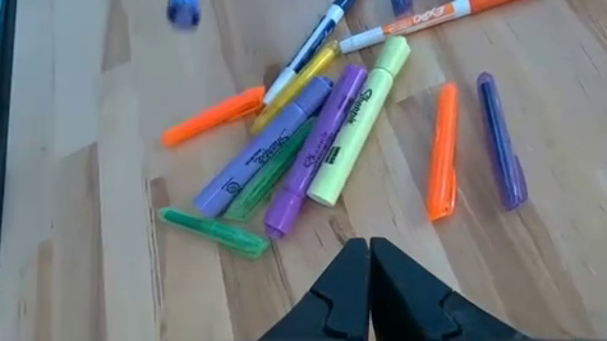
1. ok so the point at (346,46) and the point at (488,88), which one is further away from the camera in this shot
point at (346,46)
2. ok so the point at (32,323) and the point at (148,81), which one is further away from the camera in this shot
point at (148,81)
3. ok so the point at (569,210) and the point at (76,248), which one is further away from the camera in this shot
point at (76,248)
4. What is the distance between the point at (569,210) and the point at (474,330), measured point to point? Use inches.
7.4
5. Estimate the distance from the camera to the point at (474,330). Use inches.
2.3
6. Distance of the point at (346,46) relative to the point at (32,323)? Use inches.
11.5
